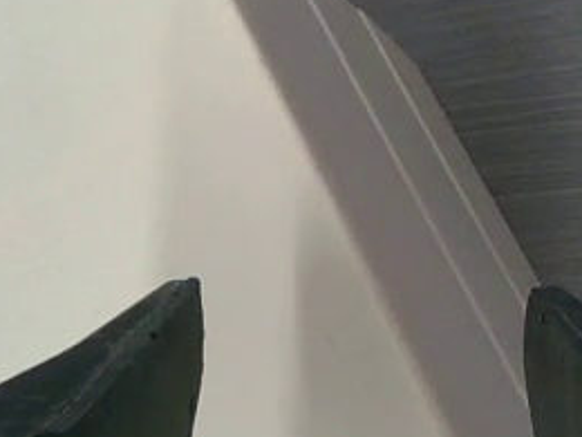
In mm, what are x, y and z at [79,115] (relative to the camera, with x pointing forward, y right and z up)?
(217, -50, 25)

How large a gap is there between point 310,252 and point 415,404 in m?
0.038

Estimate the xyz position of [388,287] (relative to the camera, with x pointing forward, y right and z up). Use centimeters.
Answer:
(18.1, 2.0, -1.4)

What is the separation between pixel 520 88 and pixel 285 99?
24.7cm

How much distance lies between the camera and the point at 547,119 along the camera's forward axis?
0.404 metres

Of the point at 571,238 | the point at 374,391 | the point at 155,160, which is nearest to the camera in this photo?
the point at 374,391

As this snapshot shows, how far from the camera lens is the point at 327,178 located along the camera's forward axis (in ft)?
0.616

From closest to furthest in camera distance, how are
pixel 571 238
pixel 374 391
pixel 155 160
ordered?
1. pixel 374 391
2. pixel 155 160
3. pixel 571 238

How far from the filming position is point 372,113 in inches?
10.40

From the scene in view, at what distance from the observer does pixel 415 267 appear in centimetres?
21.1

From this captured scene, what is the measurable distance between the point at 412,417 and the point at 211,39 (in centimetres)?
9.5

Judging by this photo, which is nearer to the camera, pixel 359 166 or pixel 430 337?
pixel 430 337

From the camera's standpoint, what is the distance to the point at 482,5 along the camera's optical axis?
424 millimetres

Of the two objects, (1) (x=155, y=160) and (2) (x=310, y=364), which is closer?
(2) (x=310, y=364)

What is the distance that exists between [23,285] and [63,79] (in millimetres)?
51

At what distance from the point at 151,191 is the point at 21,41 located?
0.057 metres

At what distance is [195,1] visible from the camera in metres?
0.206

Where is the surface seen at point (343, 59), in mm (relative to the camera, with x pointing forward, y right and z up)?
(272, 17, 49)

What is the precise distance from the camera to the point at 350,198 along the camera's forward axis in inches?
7.58

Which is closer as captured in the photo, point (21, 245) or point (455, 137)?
point (21, 245)

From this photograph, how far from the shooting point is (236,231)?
19.4 cm

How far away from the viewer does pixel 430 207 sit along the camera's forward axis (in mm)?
262

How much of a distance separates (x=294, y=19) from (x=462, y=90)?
0.200 metres
